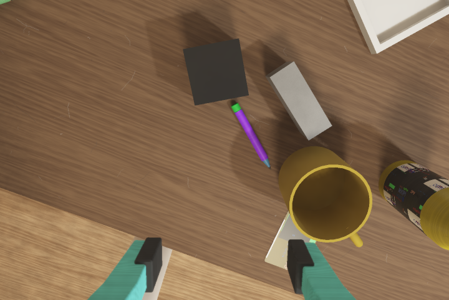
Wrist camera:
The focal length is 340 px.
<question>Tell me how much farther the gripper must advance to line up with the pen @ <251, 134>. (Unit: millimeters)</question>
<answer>287 millimeters</answer>
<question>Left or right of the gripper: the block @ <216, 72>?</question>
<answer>left</answer>
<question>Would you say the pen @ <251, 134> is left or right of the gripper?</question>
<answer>right</answer>
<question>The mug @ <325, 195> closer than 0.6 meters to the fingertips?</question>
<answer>yes</answer>
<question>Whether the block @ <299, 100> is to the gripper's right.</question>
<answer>yes</answer>
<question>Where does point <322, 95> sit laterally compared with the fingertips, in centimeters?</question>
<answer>11.6 centimeters to the right</answer>
